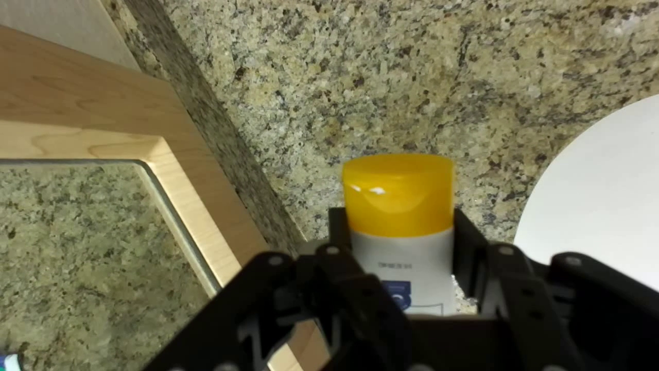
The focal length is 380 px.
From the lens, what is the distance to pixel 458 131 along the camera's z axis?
332 mm

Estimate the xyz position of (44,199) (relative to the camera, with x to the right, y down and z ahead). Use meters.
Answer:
(-0.311, 0.013, 0.413)

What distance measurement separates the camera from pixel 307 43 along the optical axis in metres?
0.35

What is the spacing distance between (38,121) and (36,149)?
0.49 inches

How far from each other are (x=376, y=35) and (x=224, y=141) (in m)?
0.17

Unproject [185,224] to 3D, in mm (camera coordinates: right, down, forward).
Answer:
(-86, 22, 225)

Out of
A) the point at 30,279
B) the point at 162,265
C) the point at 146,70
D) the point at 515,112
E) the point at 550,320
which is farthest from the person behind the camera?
the point at 30,279

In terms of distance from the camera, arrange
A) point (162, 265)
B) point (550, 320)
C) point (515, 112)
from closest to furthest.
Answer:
point (550, 320), point (515, 112), point (162, 265)

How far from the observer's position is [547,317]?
0.09m

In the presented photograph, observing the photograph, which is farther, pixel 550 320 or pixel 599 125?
pixel 599 125

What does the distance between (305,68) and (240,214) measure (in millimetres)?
159

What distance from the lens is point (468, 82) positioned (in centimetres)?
32.8

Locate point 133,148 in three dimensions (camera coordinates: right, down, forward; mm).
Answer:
(-112, -22, 217)

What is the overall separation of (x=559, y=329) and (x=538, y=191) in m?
0.27

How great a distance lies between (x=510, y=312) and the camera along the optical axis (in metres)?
0.09

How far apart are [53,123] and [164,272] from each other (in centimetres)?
26.1

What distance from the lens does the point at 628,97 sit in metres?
0.31

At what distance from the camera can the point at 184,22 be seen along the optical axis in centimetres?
37.3

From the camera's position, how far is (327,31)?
1.140ft

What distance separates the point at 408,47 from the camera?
33.5cm

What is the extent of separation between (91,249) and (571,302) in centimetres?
44.2

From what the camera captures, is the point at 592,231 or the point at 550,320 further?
the point at 592,231
